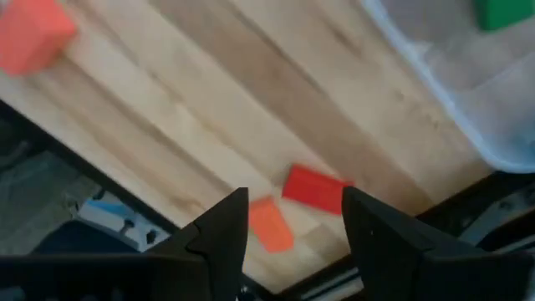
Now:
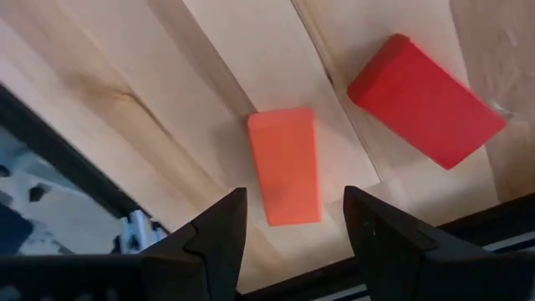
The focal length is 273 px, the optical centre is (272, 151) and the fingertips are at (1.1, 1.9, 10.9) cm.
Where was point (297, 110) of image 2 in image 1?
[265, 199]
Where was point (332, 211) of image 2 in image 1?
[302, 240]
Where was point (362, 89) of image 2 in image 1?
[287, 189]
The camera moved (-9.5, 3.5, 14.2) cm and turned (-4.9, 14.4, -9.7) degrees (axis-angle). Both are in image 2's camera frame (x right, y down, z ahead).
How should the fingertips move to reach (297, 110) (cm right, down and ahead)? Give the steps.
Match in image 1: (265, 199)
Lens distortion: small
With the camera's turn undone = (265, 199) rotated by (4.9, -14.4, 9.7) degrees = (189, 169)
Disparity in x = 189 - 297 = -108 px
Pixels from centre = 189 - 272 = -83 px
Depth = (focal length * move right - pixels from centre * move ahead) / disparity = (273 * (-9.5) - (-83) * 14.2) / (-108) = (-2593.5 - (-1178.6)) / (-108) = -1414.9 / (-108) = 13.1 cm
Right of the camera = (x - centre x) * depth / focal length = (297 - 272) * 13.1 / 273 = 1.2 cm
Down from the camera = (y - centre y) * depth / focal length = (110 - 151) * 13.1 / 273 = -2.0 cm
From the fingertips = (right, down, depth) - fingertips = (1.2, -2.0, 13.1) - (1.1, 1.9, 10.9) = (0.1, -3.9, 2.2) cm
Between the fingers? no
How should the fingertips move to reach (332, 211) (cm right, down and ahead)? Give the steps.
Match in image 1: (302, 240)
Lens distortion: small
With the camera's turn undone = (302, 240) rotated by (4.9, -14.4, 9.7) degrees = (220, 214)
Disparity in x = 220 - 332 = -112 px
Pixels from centre = 220 - 272 = -52 px
Depth = (focal length * move right - pixels from centre * move ahead) / disparity = (273 * (-9.5) - (-52) * 14.2) / (-112) = (-2593.5 - (-738.4)) / (-112) = -1855.1 / (-112) = 16.6 cm
Right of the camera = (x - centre x) * depth / focal length = (332 - 272) * 16.6 / 273 = 3.6 cm
Down from the camera = (y - centre y) * depth / focal length = (211 - 151) * 16.6 / 273 = 3.6 cm
From the fingertips = (right, down, depth) - fingertips = (3.6, 3.6, 16.6) - (1.1, 1.9, 10.9) = (2.5, 1.7, 5.7) cm
Between the fingers? no
